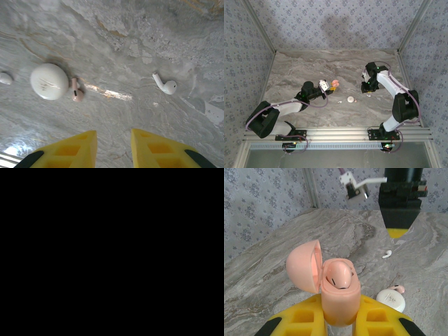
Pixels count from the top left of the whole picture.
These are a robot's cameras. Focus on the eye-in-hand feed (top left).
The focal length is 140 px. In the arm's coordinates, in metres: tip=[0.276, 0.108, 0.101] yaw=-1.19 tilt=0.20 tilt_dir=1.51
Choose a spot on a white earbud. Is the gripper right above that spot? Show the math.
White earbud: pixel (165, 84)
Going straight down, the gripper lands at: (125, 87)
Gap right in the picture ≈ 0.047 m
Gap up in the picture ≈ 0.009 m
Picture right, in the arm's axes = (cos(yaw), sin(yaw)) = (cos(-1.19), sin(-1.19)) = (0.372, -0.928)
Picture up, in the arm's axes = (-sin(yaw), cos(yaw)) = (0.928, 0.372)
Move = gap right × picture right + gap up × picture up = 0.047 × (0.372, -0.928) + 0.009 × (0.928, 0.372) = (0.026, -0.040) m
New position = tip + move = (0.276, 0.108) + (0.026, -0.040) = (0.302, 0.068) m
Length of the move = √(0.026² + (-0.040)²) = 0.048 m
Lined up (within 0.02 m)? 0.048 ≥ 0.02, so no
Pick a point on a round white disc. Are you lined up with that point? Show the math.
Round white disc: pixel (49, 81)
Going straight down, the gripper lands at: (125, 87)
Gap right in the picture ≈ -0.092 m
Gap up in the picture ≈ 0.013 m
Picture right, in the arm's axes = (cos(yaw), sin(yaw)) = (cos(-1.19), sin(-1.19)) = (0.372, -0.928)
Picture up, in the arm's axes = (-sin(yaw), cos(yaw)) = (0.928, 0.372)
Move = gap right × picture right + gap up × picture up = -0.092 × (0.372, -0.928) + 0.013 × (0.928, 0.372) = (-0.022, 0.090) m
New position = tip + move = (0.276, 0.108) + (-0.022, 0.090) = (0.254, 0.198) m
Length of the move = √((-0.022)² + 0.090²) = 0.093 m
Lined up (within 0.02 m)? 0.093 ≥ 0.02, so no
